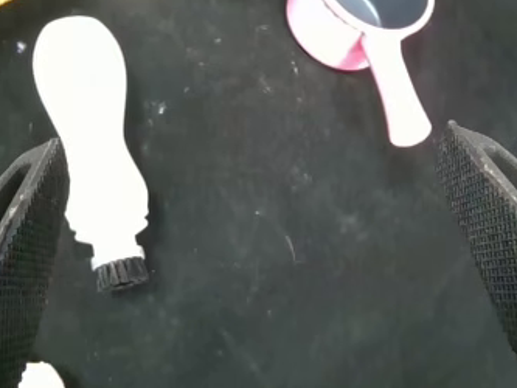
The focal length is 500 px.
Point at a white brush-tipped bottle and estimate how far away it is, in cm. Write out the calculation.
Location: (78, 61)
Edge pixels: (69, 17), (123, 288)
Apparent span = √((123 - 69)² + (288 - 17)²) = 276 px
Real span ≈ 14.8 cm
Depth = focal length · real span / apparent span = 500 · 14.8 / 276 = 26.8 cm
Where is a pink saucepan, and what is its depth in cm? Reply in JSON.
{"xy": [362, 2], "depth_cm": 36.3}
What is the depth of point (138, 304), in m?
0.265
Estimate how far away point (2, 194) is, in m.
0.095
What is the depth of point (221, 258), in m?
0.284
